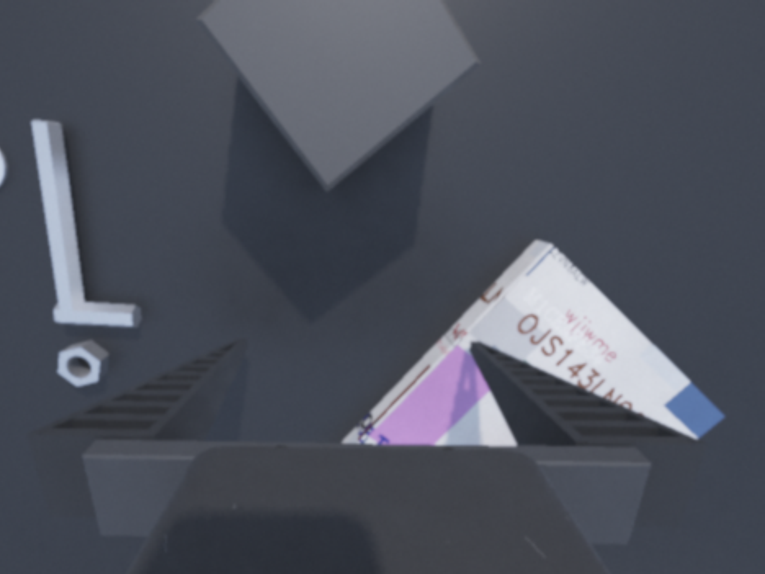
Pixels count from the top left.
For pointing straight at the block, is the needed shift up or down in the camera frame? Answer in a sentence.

In the camera picture, the vertical way to aim at the block is up.

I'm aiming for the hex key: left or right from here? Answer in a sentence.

In this image, the hex key sits on the gripper's left.

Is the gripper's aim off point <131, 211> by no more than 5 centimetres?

no

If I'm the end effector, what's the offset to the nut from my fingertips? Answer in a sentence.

In gripper coordinates, the offset from the fingertips to the nut is 12.2 centimetres left, 1.4 centimetres down and 0.4 centimetres forward.

